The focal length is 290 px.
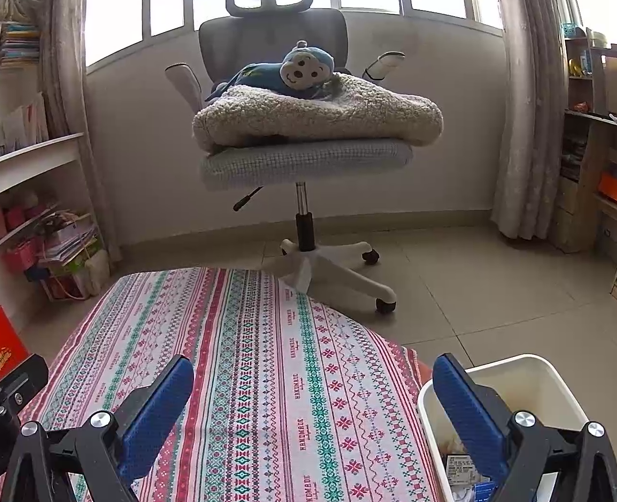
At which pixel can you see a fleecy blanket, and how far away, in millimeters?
(315, 111), 531 millimeters

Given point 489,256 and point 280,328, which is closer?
point 280,328

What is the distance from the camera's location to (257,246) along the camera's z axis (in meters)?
1.358

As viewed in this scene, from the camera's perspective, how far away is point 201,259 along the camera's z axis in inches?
51.20

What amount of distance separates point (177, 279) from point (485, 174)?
4.765 ft

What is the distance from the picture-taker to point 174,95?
108.9 cm

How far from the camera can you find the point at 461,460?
32.7 cm

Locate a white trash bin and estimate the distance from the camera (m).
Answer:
(529, 374), 0.314 m

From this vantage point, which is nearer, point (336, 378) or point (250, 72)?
point (336, 378)

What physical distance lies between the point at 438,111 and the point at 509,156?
0.773m

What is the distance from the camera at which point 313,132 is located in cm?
55.1

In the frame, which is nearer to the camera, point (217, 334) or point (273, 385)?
point (273, 385)

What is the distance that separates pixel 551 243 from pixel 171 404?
1.703 m

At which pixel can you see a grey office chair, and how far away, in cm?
[304,164], 54.6 cm

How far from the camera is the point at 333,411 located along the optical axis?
0.307 metres

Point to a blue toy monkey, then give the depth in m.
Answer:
(295, 71), 0.547 m

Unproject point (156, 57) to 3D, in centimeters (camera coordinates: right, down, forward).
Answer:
(-69.0, -89.9, 100.0)

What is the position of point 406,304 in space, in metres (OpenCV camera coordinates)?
(0.314, 0.166, 0.892)

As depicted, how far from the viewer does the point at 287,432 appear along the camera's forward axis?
283mm

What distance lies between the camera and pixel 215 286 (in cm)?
57.8

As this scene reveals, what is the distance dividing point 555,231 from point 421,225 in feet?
2.461
